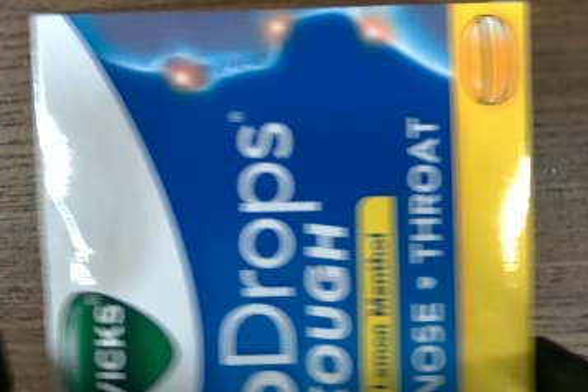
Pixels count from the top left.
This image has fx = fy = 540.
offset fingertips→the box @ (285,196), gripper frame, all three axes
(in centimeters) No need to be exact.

right 0 cm, up 3 cm, back 0 cm

